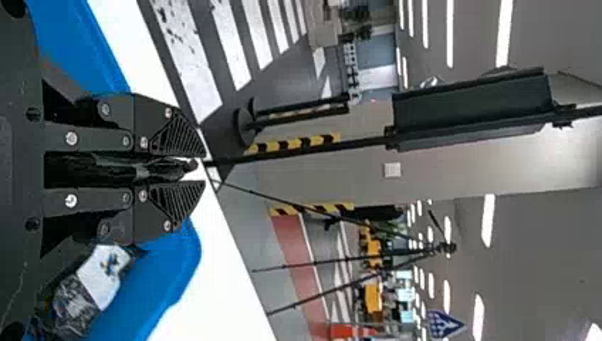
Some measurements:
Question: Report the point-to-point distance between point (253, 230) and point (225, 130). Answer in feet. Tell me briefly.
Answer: 3.0 feet

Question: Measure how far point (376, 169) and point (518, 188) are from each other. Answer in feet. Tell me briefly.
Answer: My estimate is 3.7 feet.

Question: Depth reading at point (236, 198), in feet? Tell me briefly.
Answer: It's about 7.9 feet away.

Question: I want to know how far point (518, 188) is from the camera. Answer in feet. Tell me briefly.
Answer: About 8.0 feet.

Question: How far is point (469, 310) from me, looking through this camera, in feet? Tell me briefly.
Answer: 20.3 feet or so.

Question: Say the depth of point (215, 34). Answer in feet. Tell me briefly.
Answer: 7.5 feet or so.

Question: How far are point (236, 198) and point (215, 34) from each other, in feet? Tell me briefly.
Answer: Somewhere around 4.1 feet.

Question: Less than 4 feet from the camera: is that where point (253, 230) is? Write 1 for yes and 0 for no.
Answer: 0

